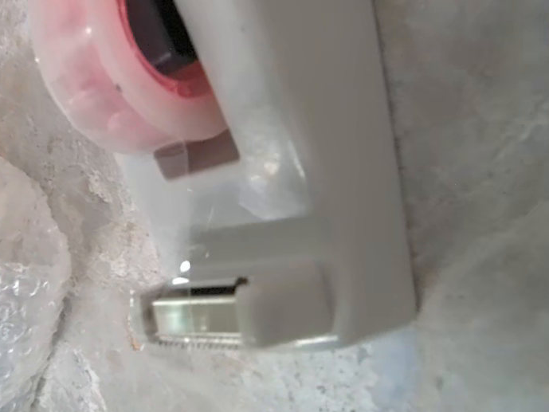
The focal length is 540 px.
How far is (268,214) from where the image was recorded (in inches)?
4.63

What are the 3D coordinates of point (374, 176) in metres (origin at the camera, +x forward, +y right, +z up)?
(0.124, 0.019, 0.006)

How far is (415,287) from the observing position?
134mm

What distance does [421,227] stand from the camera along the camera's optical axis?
13.2 centimetres

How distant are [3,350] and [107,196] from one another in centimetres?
6.4

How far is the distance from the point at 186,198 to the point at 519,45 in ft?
0.23

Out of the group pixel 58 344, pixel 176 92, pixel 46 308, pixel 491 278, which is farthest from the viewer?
pixel 58 344

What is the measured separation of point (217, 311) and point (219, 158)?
0.099ft

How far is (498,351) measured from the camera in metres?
0.13

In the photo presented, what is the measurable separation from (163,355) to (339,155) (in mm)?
99

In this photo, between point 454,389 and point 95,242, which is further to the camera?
point 95,242

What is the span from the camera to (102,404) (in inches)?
7.88

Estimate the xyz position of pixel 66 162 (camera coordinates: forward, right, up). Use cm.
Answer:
(20.4, -8.4, 1.6)

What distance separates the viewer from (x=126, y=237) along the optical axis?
0.18 meters

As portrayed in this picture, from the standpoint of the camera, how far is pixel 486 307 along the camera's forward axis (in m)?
0.13

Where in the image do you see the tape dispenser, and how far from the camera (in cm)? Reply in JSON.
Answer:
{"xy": [275, 55], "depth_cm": 10.5}

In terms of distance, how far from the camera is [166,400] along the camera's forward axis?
0.594 ft

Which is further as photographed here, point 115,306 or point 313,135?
point 115,306
